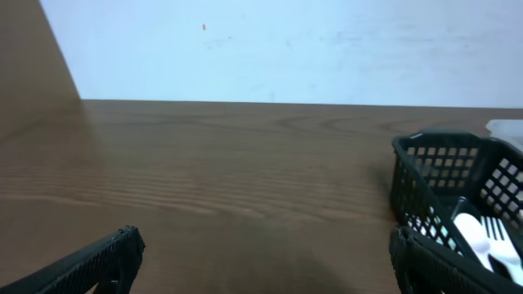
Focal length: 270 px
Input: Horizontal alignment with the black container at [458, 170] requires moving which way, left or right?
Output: right
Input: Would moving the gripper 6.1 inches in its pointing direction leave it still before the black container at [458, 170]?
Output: yes
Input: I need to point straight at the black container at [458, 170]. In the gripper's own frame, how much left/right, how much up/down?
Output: right 9.4 inches and down 3.8 inches
